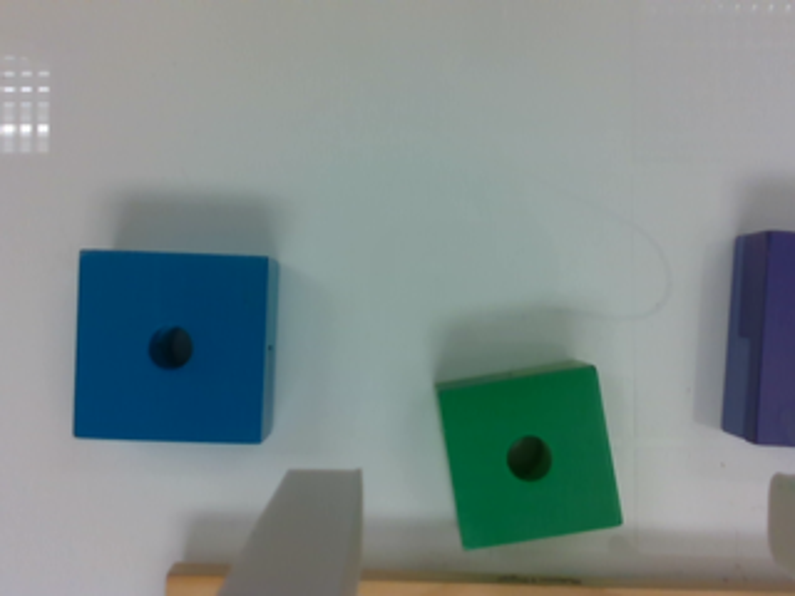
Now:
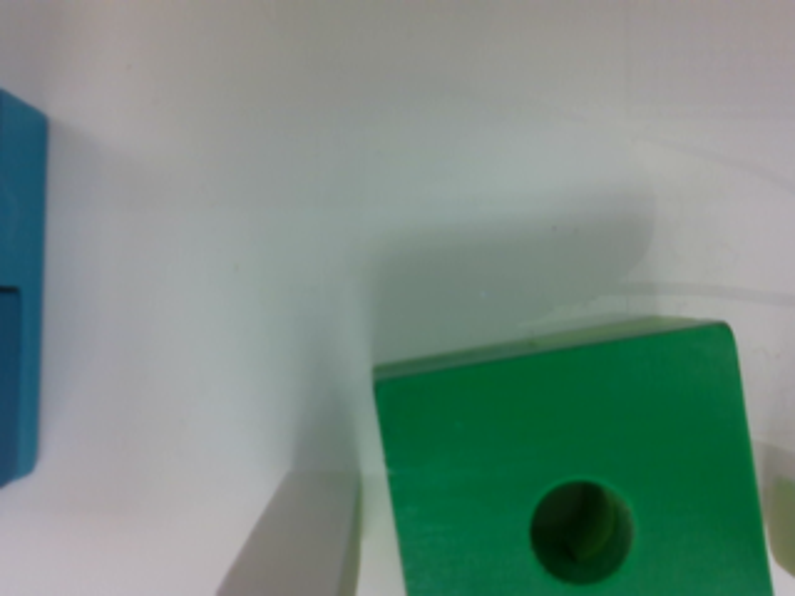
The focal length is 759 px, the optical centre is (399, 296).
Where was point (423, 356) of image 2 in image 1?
[459, 379]
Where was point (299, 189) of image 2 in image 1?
[399, 297]
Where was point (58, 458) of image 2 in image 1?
[282, 426]
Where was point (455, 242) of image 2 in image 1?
[475, 323]
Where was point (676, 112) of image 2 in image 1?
[584, 261]
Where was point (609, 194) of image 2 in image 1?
[551, 300]
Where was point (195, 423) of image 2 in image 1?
[347, 410]
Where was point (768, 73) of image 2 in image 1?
[630, 241]
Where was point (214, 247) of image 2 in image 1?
[358, 325]
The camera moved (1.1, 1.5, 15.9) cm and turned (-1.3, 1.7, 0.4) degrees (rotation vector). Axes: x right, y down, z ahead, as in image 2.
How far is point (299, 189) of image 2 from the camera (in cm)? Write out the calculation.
Same point in image 1: (399, 297)
Lens distortion: small
Corrected for the turn = (399, 297) rotated by (1.3, -1.7, -0.4) degrees = (376, 280)
Disparity in y = 280 - 189 = 91 px
Pixels from centre = 280 - 296 = -16 px
Depth = (focal length * move down - pixels from centre * move ahead) / disparity = (759 * 1.5 - (-16) * 15.9) / 91 = (1138.5 - (-254.4)) / 91 = 1392.9 / 91 = 15.3 cm
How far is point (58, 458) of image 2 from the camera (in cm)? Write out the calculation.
Same point in image 1: (282, 426)
Lens distortion: small
Corrected for the turn = (282, 426) rotated by (1.3, -1.7, -0.4) degrees = (260, 410)
Disparity in x = 260 - 58 = 202 px
Pixels from centre = 260 - 399 = -139 px
Depth = (focal length * move right - pixels from centre * move ahead) / disparity = (759 * 1.1 - (-139) * 15.9) / 202 = (834.9 - (-2210.1)) / 202 = 3045 / 202 = 15.1 cm
